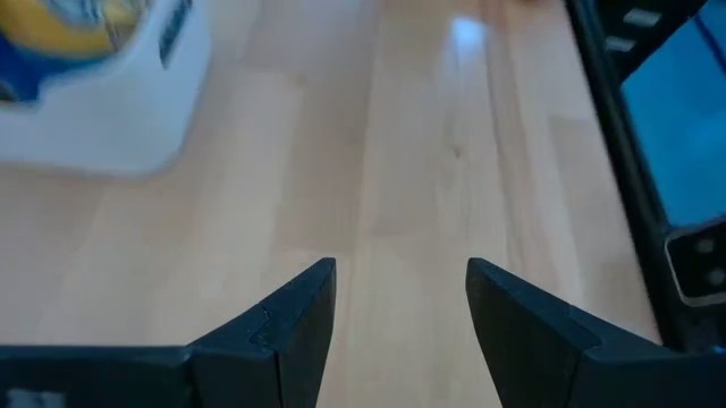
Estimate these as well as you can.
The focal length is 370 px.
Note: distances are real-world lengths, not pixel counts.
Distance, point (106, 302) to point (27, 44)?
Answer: 115mm
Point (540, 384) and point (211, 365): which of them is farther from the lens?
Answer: point (540, 384)
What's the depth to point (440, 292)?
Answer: 208mm
